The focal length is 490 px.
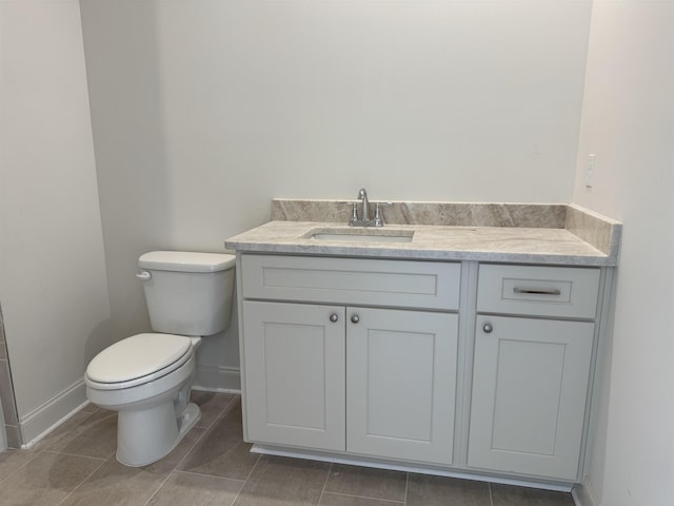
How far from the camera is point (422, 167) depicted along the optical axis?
2.05m

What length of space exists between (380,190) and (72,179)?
1.38 metres

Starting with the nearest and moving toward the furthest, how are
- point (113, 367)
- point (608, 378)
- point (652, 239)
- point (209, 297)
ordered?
point (652, 239) → point (608, 378) → point (113, 367) → point (209, 297)

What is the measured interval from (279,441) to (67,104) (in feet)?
5.57

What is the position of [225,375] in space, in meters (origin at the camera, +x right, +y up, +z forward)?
(-0.55, -0.61, 2.45)

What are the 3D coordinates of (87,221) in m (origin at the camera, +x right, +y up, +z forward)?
(-1.17, 0.15, 2.32)

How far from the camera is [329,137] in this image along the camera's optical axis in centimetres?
210

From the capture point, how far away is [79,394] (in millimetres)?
2334

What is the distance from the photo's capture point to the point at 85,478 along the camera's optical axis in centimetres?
185

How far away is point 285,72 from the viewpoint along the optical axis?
2074mm

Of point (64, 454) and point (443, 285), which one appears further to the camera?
point (64, 454)

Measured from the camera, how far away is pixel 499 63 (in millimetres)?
1906

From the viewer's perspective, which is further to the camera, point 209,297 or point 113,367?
point 209,297

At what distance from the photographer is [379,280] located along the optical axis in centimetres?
166

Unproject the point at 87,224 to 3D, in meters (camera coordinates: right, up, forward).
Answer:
(-1.18, 0.14, 2.32)

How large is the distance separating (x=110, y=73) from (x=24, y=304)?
1071mm

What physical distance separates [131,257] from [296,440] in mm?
1226

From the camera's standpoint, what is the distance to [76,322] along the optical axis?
90.1 inches

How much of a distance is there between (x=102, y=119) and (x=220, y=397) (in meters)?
1.43

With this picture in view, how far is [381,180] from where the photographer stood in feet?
6.89

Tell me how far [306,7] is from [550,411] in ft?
5.82

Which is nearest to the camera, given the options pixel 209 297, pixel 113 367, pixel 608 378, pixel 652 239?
pixel 652 239

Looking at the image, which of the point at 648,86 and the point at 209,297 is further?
the point at 209,297
